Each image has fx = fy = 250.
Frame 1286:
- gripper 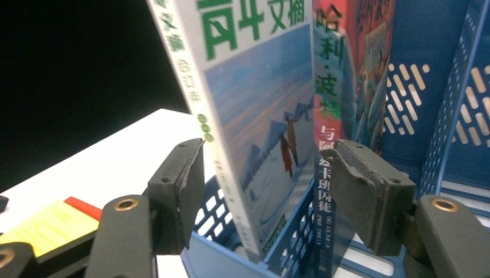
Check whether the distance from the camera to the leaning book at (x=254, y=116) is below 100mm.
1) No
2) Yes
1)
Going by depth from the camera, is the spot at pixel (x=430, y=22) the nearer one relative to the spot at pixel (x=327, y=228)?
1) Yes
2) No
2)
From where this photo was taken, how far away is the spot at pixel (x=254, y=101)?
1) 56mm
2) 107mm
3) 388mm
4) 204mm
4)
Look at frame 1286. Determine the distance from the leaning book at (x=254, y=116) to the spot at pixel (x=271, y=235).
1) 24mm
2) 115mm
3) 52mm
2)
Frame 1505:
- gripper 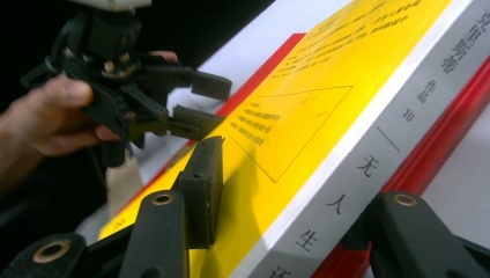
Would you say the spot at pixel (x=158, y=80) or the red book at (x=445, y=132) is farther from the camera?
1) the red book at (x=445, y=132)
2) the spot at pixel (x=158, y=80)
2)
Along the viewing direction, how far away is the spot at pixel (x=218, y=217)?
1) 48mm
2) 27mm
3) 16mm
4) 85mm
4)
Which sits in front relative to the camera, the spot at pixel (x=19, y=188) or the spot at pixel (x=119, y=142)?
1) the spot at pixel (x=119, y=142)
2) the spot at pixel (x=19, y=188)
1)
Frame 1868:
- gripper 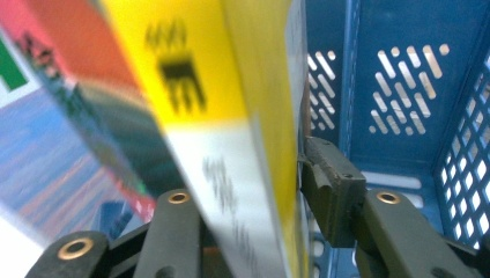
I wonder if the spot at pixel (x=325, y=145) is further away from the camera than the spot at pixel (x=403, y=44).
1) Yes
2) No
2)
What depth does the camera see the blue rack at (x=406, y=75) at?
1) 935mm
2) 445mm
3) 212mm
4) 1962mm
3)
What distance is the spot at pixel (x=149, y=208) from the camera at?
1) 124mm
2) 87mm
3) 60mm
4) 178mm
2)
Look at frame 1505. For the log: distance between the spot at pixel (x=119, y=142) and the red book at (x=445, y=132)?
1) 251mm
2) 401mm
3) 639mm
1)
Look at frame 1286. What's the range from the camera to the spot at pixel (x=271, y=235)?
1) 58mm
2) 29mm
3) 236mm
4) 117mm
3)
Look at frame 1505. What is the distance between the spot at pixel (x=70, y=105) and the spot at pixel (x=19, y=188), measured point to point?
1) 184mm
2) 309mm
1)
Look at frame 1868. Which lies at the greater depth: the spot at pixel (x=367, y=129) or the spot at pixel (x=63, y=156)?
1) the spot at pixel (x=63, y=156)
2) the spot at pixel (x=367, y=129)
2)
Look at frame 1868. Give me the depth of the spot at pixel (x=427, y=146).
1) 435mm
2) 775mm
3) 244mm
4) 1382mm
3)
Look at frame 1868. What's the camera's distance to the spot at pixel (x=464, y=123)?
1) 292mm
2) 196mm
2)
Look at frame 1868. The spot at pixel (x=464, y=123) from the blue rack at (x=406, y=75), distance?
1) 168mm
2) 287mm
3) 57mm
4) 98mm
3)
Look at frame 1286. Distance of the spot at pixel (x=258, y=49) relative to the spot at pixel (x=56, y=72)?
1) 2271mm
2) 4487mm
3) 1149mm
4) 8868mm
3)
